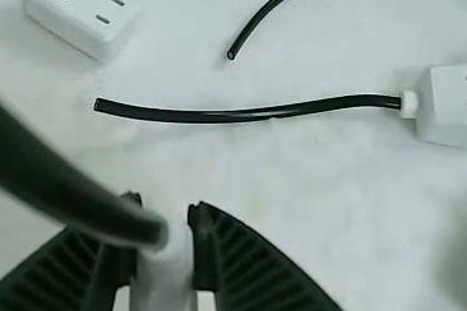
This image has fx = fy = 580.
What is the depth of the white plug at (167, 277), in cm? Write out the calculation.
Physical size: about 1.2 cm
Edges: (135, 277), (192, 277)
Size in pixels = 192 - 135 = 57 px
Distance from the camera = focal length * physical size / size in pixels = 580 * 1.2 / 57 = 12.2 cm
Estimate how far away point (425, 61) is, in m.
0.254
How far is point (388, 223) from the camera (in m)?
0.222
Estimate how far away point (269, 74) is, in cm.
25.9
